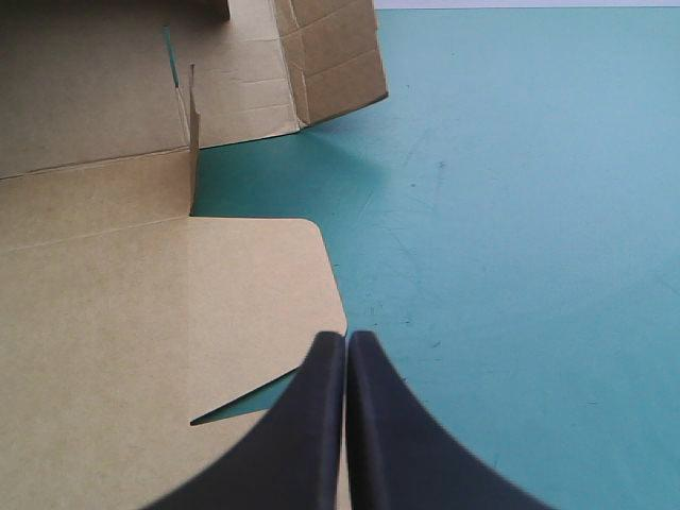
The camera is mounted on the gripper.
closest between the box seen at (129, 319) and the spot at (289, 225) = The box seen at (129, 319).
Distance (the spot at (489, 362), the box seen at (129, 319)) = 8.8 in.
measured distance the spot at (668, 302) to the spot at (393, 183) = 8.1 in.
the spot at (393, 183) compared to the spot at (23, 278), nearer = The spot at (23, 278).
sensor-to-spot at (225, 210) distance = 16.3 in.
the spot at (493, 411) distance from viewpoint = 11.1 in.
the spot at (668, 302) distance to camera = 13.0 in.
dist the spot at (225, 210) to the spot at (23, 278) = 5.7 in.
